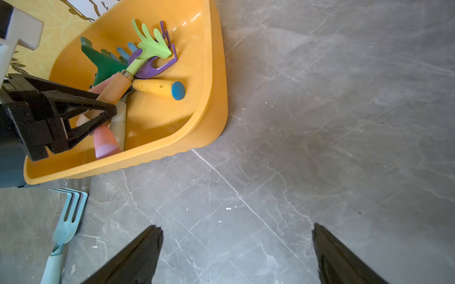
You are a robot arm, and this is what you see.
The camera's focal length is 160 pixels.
### Up-down offset from the TCP line to the pale blue handle, per the wrist camera?
Down by 206 mm

### How far forward is the pale blue handle, measured from the fingertips along where the gripper points?
About 83 mm

### On which side, left or right, of the fingers is the pale blue handle?
Left

